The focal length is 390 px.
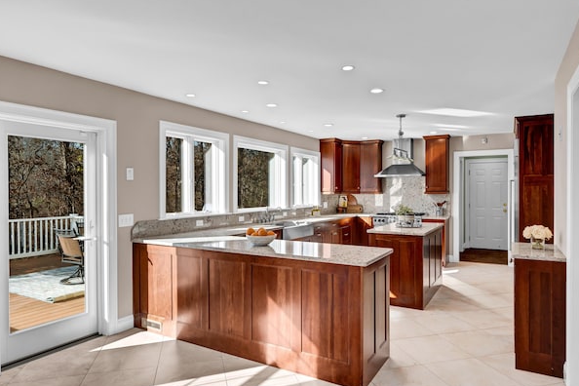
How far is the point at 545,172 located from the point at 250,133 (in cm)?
402

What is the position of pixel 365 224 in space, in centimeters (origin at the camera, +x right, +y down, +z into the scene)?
(147, 62, 750)

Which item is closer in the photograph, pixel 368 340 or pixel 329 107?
pixel 368 340

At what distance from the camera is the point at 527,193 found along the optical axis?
5132mm

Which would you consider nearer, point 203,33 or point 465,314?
point 203,33

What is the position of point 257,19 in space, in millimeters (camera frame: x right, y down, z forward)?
(-190, -1037, 2312)

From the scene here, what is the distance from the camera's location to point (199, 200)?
501cm

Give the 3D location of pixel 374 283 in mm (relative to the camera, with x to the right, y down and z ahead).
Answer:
(644, 681, 2909)

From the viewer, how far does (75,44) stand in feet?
8.89

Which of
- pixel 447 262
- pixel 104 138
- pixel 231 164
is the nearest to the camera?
pixel 104 138

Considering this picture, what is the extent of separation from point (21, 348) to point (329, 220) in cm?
451

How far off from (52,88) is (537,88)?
458cm

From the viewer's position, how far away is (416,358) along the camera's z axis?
322 cm

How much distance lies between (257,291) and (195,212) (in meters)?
1.98

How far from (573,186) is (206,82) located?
306 centimetres

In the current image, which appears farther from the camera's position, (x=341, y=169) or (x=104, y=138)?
(x=341, y=169)

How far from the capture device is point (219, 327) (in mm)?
3397

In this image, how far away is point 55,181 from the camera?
3477 mm

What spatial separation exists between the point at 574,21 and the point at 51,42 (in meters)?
3.42

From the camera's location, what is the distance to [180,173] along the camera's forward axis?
188 inches

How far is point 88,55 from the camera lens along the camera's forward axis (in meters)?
2.92

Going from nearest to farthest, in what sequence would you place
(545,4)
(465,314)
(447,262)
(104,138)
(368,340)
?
(545,4) → (368,340) → (104,138) → (465,314) → (447,262)

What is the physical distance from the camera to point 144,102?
410 centimetres
